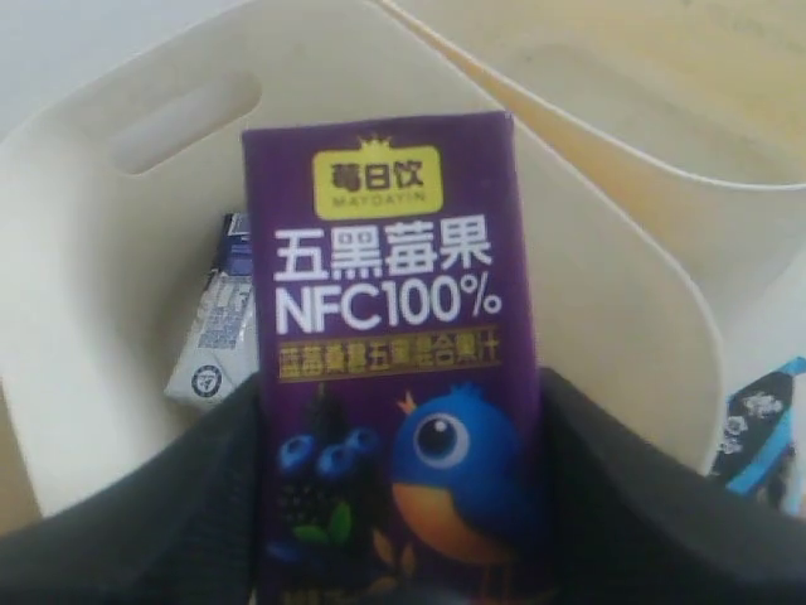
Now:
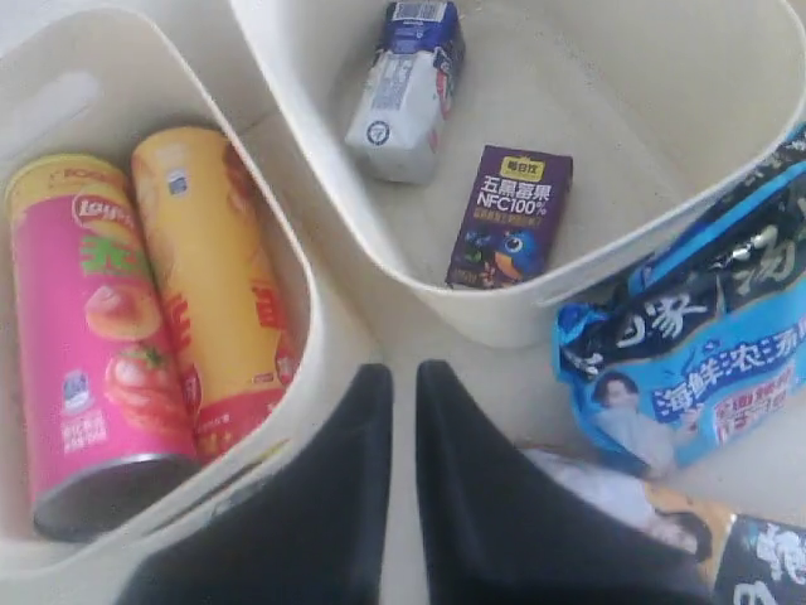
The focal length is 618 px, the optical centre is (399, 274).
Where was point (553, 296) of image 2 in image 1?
out of view
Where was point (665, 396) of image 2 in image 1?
out of view
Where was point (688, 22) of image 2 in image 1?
[552, 259]
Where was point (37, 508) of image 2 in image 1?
out of view
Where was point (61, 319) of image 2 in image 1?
out of view
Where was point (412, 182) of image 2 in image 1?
hidden
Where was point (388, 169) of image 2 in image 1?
hidden
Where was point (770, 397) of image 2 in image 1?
out of view
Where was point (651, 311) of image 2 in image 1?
out of view
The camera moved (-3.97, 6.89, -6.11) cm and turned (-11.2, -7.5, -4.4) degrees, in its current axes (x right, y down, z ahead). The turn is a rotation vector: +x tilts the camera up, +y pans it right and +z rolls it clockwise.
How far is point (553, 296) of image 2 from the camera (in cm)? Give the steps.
Match in image 1: out of view, so can't triangulate
Depth by eye: about 23.7 cm
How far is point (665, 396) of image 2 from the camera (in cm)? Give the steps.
Match in image 1: out of view, so can't triangulate
Depth by eye: about 26.7 cm
